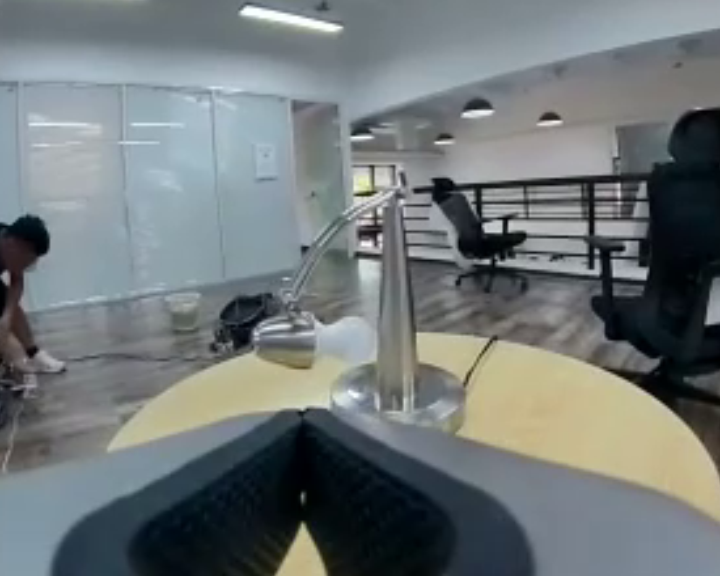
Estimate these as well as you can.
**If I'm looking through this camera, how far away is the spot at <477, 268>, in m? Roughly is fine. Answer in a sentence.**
Its depth is about 4.2 m.

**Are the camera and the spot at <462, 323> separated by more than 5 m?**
no

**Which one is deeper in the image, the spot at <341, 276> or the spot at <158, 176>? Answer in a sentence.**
That would be the spot at <341, 276>.

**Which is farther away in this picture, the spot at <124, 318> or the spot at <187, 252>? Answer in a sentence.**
I'd go with the spot at <187, 252>.

